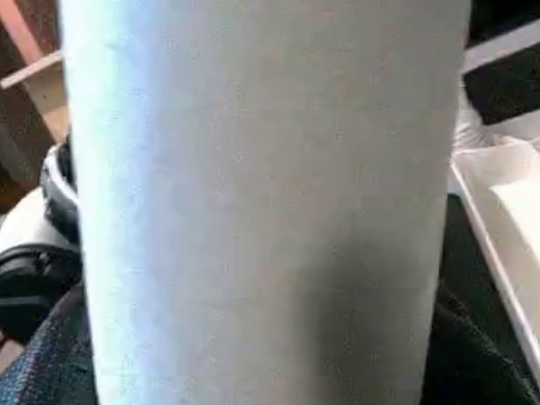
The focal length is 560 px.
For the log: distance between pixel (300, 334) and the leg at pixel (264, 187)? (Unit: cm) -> 1.7 cm
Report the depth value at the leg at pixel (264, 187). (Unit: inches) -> 2.2 in
